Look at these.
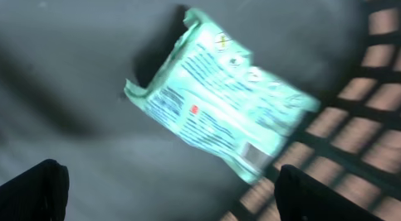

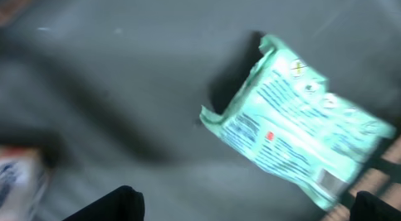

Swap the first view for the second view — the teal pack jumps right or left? right
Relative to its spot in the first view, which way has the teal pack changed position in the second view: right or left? right
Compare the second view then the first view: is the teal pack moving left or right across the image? left
